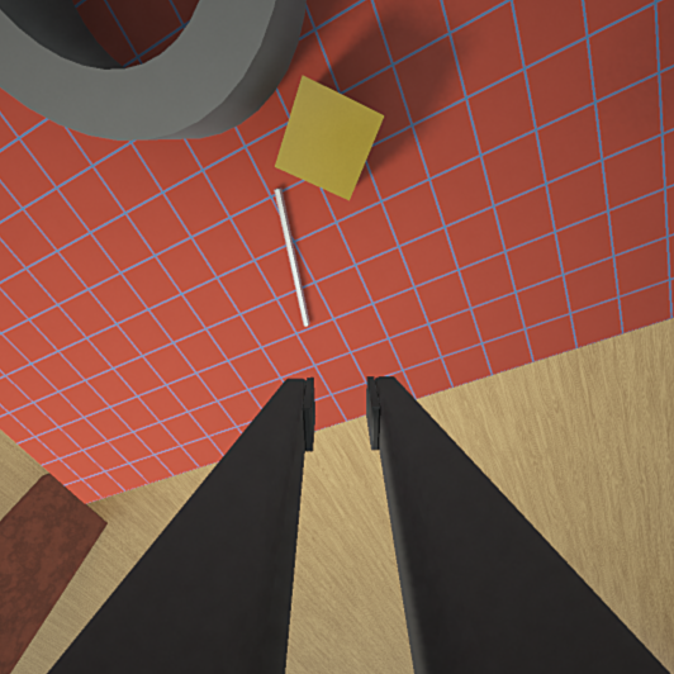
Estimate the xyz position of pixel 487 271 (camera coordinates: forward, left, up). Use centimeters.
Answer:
(19.1, -7.8, 3.4)

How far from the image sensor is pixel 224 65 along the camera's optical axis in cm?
11.5

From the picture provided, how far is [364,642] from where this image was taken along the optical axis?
201.1 centimetres

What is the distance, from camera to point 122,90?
12.0 centimetres

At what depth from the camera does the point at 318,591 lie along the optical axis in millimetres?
1787

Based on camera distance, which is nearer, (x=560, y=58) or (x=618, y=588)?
(x=560, y=58)

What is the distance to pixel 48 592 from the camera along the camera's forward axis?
1.332 meters

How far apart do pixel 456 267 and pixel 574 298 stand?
66 millimetres

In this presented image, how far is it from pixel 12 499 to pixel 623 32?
2.219 m

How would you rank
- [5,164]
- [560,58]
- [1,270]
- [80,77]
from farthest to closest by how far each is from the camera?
[1,270]
[5,164]
[560,58]
[80,77]

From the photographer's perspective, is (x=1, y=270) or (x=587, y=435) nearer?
(x=1, y=270)

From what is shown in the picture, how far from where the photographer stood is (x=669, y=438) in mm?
1222

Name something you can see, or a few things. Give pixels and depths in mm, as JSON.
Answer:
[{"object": "cube", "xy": [327, 138], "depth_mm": 138}]

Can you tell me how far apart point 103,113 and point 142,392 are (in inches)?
6.67

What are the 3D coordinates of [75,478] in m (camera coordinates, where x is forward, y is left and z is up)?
(0.288, 0.202, -0.109)

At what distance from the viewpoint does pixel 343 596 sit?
1796 mm

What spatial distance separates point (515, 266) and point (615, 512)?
1709 mm

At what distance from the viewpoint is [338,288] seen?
20.0 cm
